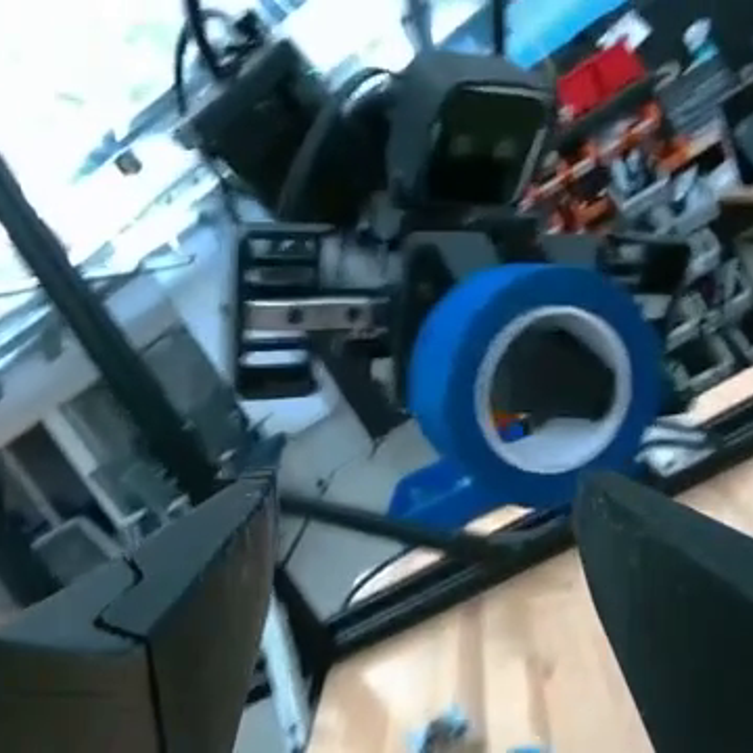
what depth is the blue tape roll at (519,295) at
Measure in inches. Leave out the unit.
6.4
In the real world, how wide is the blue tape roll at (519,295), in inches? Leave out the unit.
2.6
